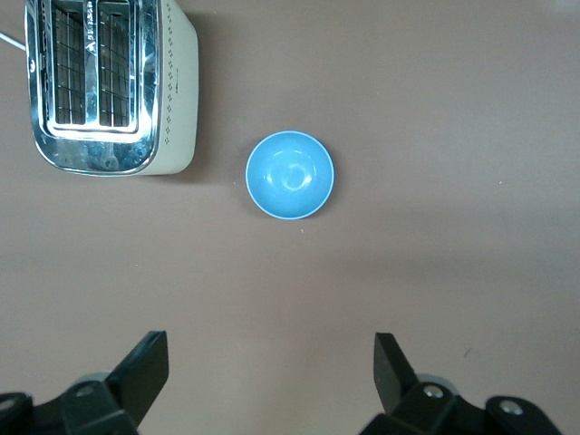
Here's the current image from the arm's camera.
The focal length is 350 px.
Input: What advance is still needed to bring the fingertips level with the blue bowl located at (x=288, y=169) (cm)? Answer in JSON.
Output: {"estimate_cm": 42.0}
